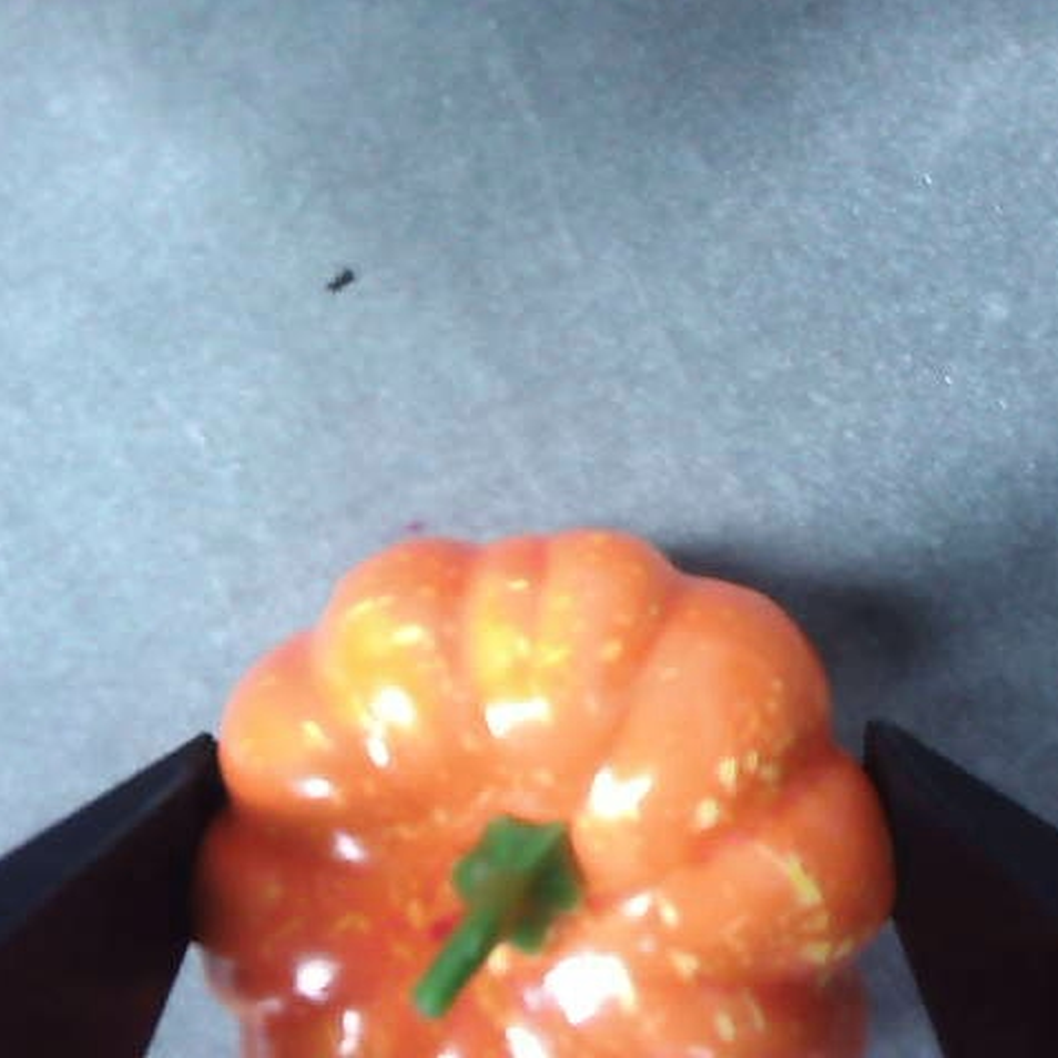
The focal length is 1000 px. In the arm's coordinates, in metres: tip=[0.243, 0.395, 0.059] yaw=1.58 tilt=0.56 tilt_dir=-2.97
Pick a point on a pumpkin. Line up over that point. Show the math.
Pumpkin: pixel (548, 804)
Going straight down, the gripper lands at: (549, 762)
Offset right in the image ≈ 0.002 m
Offset up in the image ≈ -0.003 m
Image right, in the arm's axes = (cos(yaw), sin(yaw)) = (cos(1.58), sin(1.58)) = (-0.009, 1.000)
Image up, in the arm's axes = (-sin(yaw), cos(yaw)) = (-1.000, -0.009)
Move = offset right · image right + offset up · image up = 0.002 · (-0.009, 1.000) + (-0.003) · (-1.000, -0.009) = (0.003, 0.002) m
Goal = tip + move = (0.243, 0.395) + (0.003, 0.002) = (0.246, 0.397) m
Length of the move = √(0.003² + 0.002²) = 0.004 m
Lined up before moving (within 0.02 m)? 0.004 < 0.02, so yes
